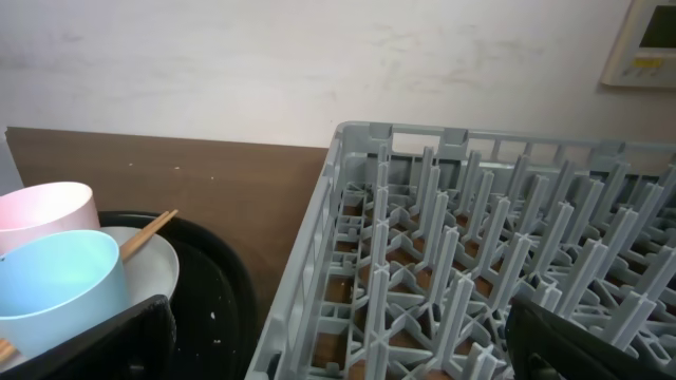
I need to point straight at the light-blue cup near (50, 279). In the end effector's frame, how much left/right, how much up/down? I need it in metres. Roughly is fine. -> left: 0.21 m and down: 0.09 m
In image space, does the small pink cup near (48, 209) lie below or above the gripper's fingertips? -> above
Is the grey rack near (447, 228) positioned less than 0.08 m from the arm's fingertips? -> nope
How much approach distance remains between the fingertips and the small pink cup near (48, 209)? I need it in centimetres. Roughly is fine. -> about 20 cm
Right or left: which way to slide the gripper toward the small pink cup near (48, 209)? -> left
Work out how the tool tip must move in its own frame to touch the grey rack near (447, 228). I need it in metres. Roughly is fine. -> right: 0.08 m, down: 0.06 m and forward: 0.15 m
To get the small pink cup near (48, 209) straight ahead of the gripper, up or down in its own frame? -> down
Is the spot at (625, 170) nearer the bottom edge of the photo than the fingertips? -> nope
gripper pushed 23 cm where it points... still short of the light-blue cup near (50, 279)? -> nope
